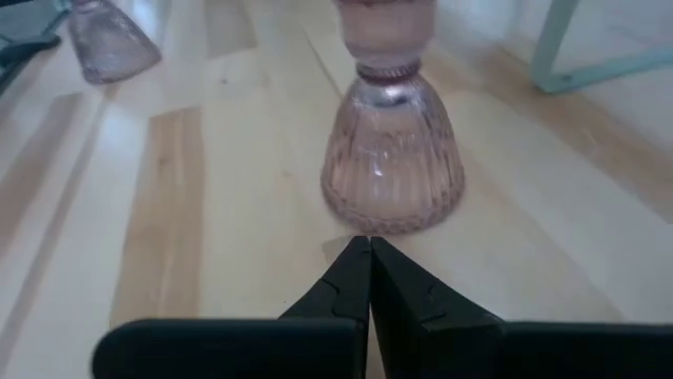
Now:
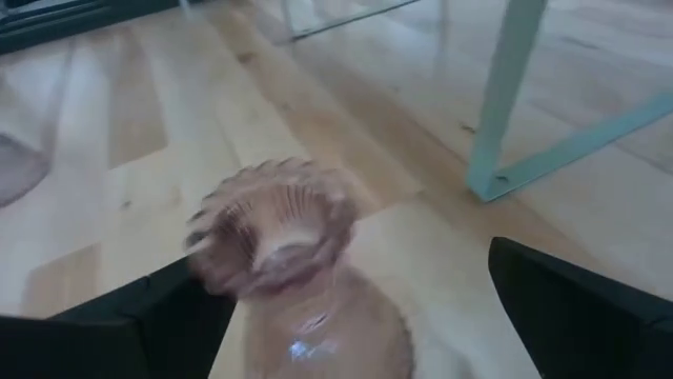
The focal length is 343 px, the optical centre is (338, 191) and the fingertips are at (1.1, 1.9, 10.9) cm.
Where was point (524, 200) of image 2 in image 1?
[587, 96]
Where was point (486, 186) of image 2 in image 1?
[547, 81]
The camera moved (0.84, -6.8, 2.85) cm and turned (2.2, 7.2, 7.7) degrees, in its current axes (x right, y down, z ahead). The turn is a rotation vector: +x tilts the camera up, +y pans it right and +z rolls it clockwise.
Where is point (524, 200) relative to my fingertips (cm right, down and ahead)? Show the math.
In image 1: (587, 96)
Lens distortion: small
With the camera's turn undone = (587, 96) rotated by (-2.2, -7.2, -7.7) degrees = (512, 90)
Shift in y = 90 - 200 = -110 px
Pixels from centre = 90 - 191 = -101 px
Depth = (focal length * move down - pixels from centre * move ahead) / shift = (343 * (-6.8) - (-101) * 2.85) / (-110) = (-2332.4 - (-287.85)) / (-110) = -2044.55 / (-110) = 18.6 cm
Right of the camera = (x - centre x) * depth / focal length = (524 - 338) * 18.6 / 343 = 10.1 cm
Down from the camera = (y - centre y) * depth / focal length = (200 - 191) * 18.6 / 343 = 0.5 cm
From the fingertips = (right, down, depth) - fingertips = (10.1, 0.5, 18.6) - (1.1, 1.9, 10.9) = (9.0, -1.4, 7.7) cm
Between the fingers? no
